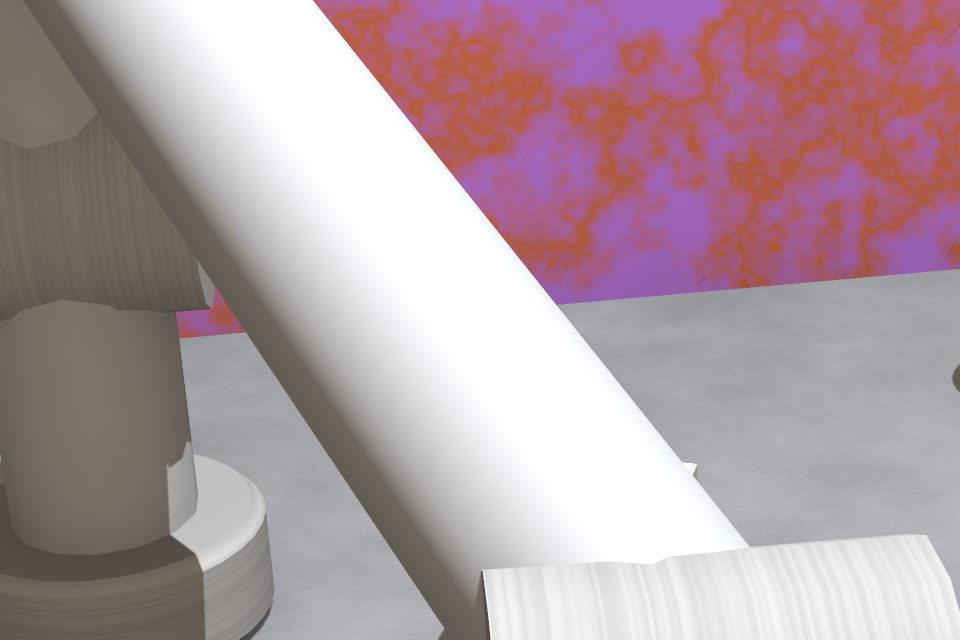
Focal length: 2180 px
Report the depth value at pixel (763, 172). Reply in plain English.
It's 0.865 m away.
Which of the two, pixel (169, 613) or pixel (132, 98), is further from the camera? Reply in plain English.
That's pixel (169, 613).
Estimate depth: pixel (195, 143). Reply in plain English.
The camera is 0.456 m from pixel (195, 143).
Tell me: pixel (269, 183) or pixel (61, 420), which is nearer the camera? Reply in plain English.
It looks like pixel (269, 183) is nearer.
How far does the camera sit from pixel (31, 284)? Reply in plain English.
I'd say 0.585 m.
